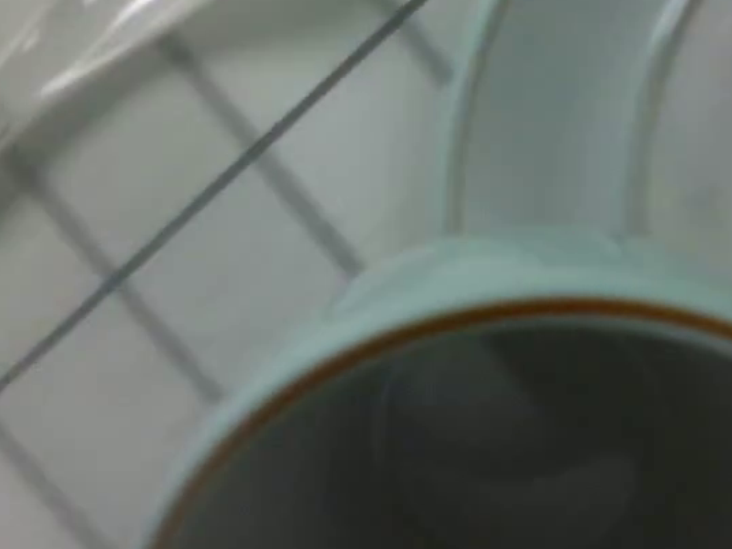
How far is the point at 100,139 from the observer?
265 millimetres

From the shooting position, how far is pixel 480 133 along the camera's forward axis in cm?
23.8

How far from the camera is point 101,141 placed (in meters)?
0.27

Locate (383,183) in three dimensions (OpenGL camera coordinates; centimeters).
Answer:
(0.4, 2.0, -26.6)

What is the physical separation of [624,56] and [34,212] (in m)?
0.13

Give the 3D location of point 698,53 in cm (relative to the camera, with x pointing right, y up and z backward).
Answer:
(6.5, 4.3, -24.0)

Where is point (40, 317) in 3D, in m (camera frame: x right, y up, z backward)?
(-0.069, -0.009, -0.269)

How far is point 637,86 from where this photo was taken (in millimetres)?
240

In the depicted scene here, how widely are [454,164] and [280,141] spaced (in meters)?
0.04

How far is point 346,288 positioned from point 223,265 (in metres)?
0.03

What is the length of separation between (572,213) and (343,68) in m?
0.06

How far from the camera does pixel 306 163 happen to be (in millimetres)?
267

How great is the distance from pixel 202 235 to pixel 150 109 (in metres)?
0.03

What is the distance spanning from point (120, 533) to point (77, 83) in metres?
0.10

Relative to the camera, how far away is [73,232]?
26.6 centimetres

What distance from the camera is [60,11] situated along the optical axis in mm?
259

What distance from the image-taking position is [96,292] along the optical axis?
10.54 inches

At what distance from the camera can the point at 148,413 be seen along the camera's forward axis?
0.27 meters
